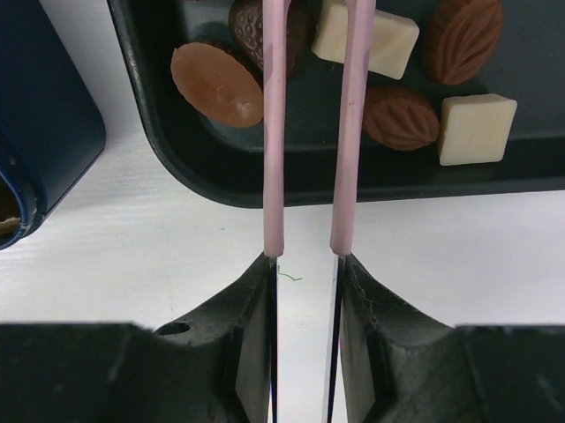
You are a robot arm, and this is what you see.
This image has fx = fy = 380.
closest between point (558, 54) and point (483, 241)	Point (558, 54).
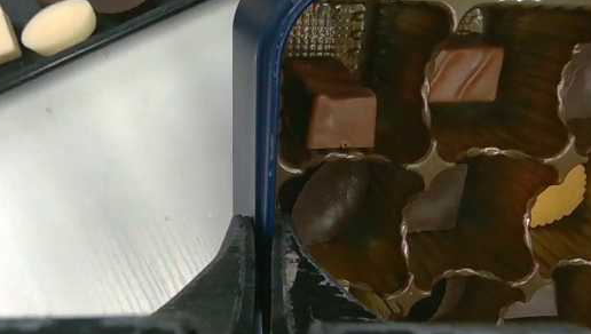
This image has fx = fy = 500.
closest between point (545, 46) and point (37, 124)	Point (545, 46).
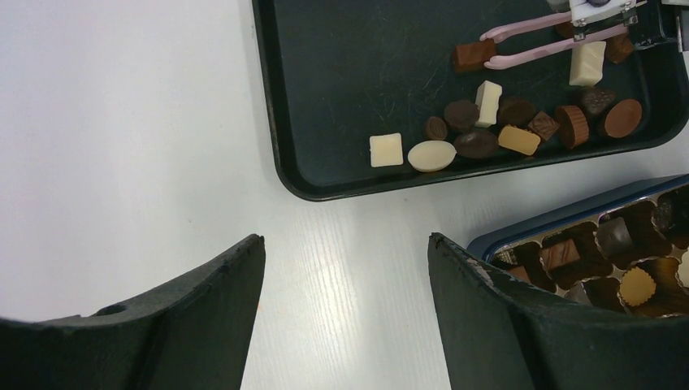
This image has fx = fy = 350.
closest between point (245, 265) and point (383, 166)	Point (245, 265).
